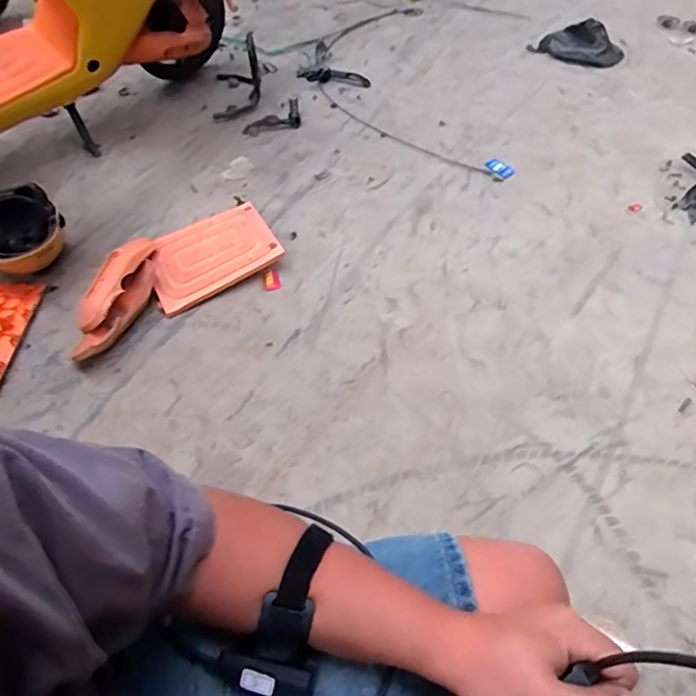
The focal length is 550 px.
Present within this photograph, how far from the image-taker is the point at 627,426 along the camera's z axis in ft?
3.685

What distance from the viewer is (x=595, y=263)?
4.650 feet

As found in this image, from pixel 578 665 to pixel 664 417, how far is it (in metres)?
0.936

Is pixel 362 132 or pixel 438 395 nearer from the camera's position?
pixel 438 395

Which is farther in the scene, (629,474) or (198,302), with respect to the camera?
(198,302)

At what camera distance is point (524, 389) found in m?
1.174

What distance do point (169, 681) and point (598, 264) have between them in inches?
53.23

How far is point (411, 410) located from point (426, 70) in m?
1.486

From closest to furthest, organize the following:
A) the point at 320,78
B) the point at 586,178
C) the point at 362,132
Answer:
the point at 586,178, the point at 362,132, the point at 320,78

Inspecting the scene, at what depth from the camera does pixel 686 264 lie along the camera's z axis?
1387 mm

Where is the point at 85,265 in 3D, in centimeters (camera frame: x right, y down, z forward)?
(-65.1, -20.4, 136.2)

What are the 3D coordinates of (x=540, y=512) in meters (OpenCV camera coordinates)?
(0.357, 0.305, 1.018)

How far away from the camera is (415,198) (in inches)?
62.29

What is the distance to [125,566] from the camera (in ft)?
1.002

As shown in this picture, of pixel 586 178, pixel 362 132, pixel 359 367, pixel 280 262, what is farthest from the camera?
pixel 362 132

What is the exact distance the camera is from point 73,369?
119.6 centimetres

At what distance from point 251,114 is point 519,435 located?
1436 millimetres

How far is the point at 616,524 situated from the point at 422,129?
1321 mm

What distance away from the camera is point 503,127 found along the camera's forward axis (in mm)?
1816

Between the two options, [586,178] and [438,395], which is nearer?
[438,395]

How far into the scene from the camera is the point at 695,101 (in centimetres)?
186.4

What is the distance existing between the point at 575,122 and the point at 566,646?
186.4 centimetres

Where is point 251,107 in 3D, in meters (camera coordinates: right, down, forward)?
(-0.341, -0.846, 1.933)
